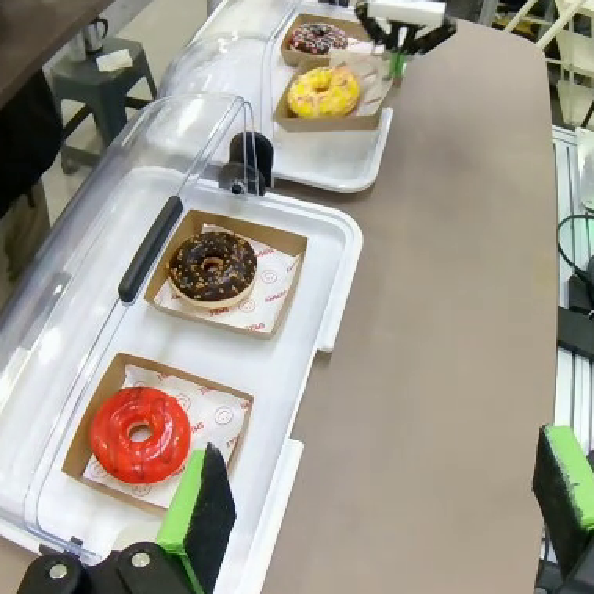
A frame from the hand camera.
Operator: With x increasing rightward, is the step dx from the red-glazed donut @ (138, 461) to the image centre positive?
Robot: Yes
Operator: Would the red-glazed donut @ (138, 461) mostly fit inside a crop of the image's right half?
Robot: No
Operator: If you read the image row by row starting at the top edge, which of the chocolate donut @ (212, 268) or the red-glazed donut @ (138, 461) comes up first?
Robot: The chocolate donut
